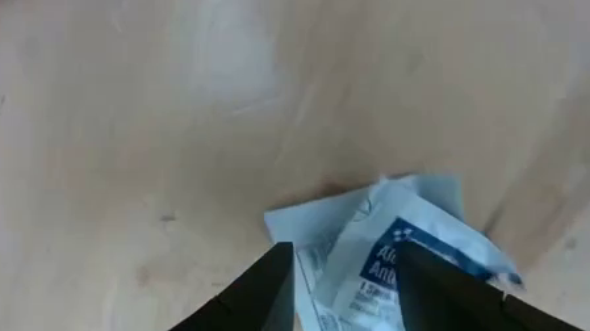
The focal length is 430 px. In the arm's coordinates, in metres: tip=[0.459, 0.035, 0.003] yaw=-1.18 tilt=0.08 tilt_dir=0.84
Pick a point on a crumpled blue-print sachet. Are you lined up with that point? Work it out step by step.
Crumpled blue-print sachet: pixel (359, 255)
Going straight down, the gripper lands at: (354, 263)
Gap right in the picture ~ 0.001 m
Gap up in the picture ~ 0.003 m
Picture right, in the arm's axes = (cos(yaw), sin(yaw)) = (cos(-1.18), sin(-1.18)) = (0.381, -0.925)
Picture up, in the arm's axes = (-sin(yaw), cos(yaw)) = (0.925, 0.381)
Move = gap right * picture right + gap up * picture up = 0.001 * (0.381, -0.925) + 0.003 * (0.925, 0.381) = (0.003, 0.000) m
Target = tip + move = (0.459, 0.035) + (0.003, 0.000) = (0.462, 0.035) m
Distance to move = sqrt(0.003**2 + 0.000**2) = 0.003 m
Lined up (within 0.02 m)? 0.003 < 0.02, so yes
